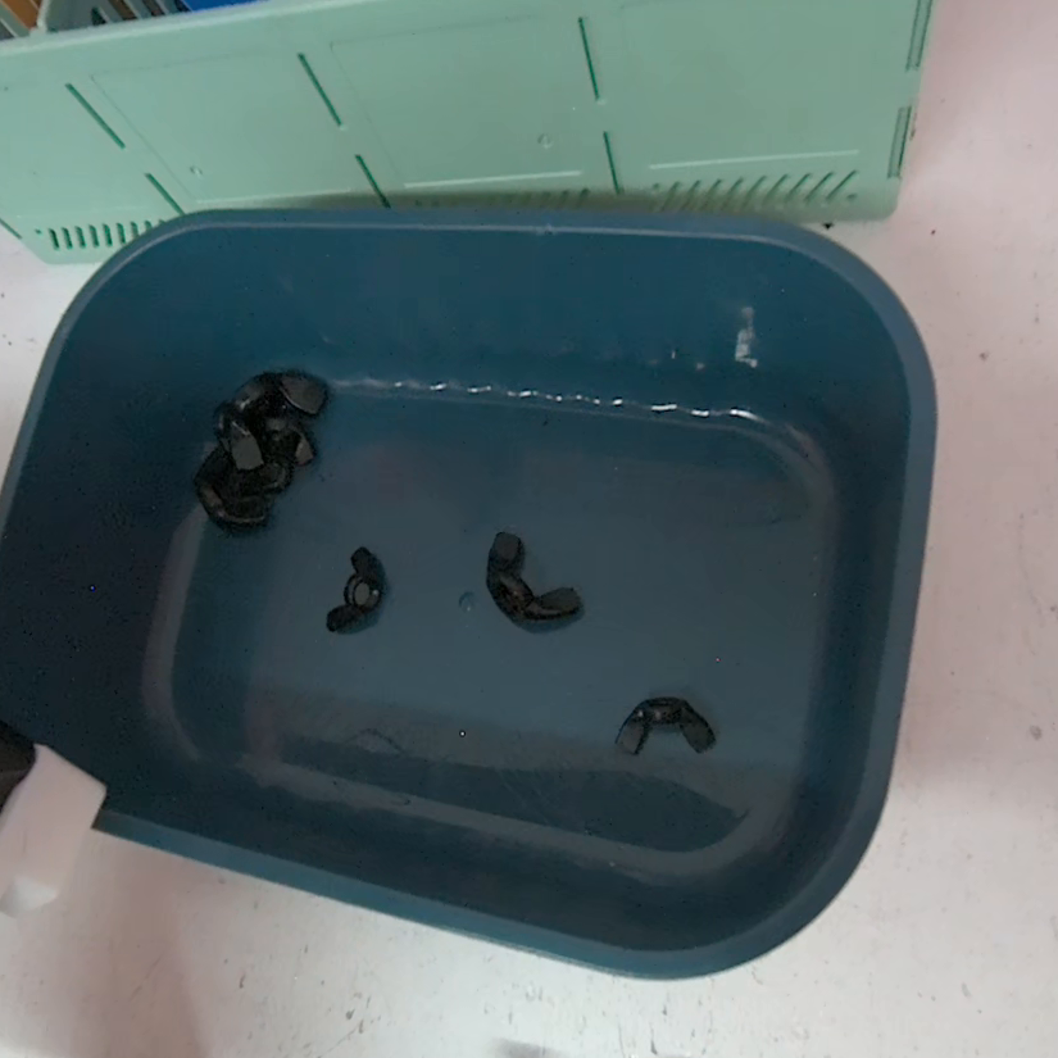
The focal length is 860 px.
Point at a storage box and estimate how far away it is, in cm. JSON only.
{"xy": [484, 754], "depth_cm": 26.4}
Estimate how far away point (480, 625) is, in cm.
27.3
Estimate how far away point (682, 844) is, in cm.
24.3
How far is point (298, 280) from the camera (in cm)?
26.6
